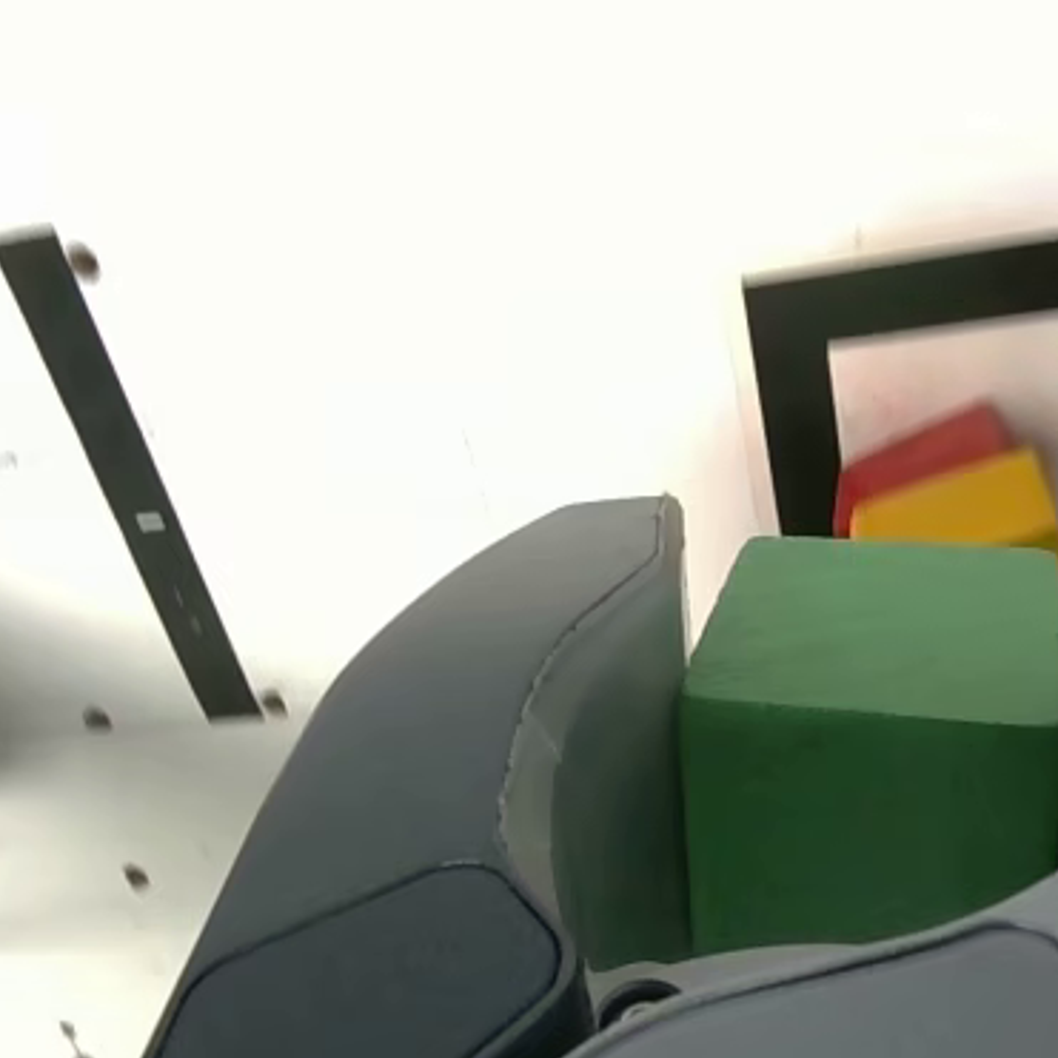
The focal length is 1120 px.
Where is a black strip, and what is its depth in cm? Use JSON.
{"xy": [35, 260], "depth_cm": 28.6}
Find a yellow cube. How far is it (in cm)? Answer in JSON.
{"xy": [996, 503], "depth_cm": 22.0}
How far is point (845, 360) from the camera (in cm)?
26.8
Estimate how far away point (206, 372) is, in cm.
29.4
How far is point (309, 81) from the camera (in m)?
0.26
